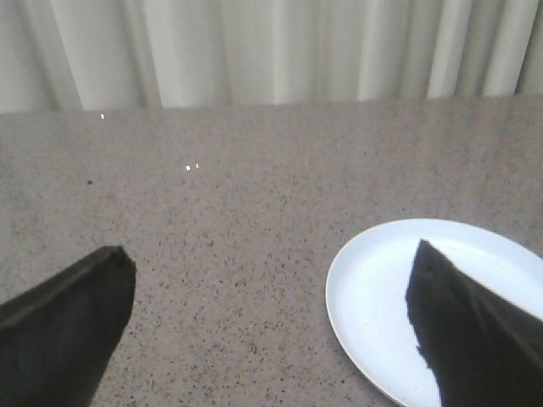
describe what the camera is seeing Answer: A round white plate sits on a brown speckled surface with pale vertical folds or panels behind it, and two dark blurry gripper fingers show in the foreground.
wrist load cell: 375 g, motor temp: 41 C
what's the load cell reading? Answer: The wrist load cell reads 375 g.
How far into the scene is the point at (209, 75), counting from the camera? Answer: Around 65.1 cm
How far from the camera would you say the plate at pixel (381, 298) is? Answer: Around 33.7 cm
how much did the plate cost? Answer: Can't tell from a photo.
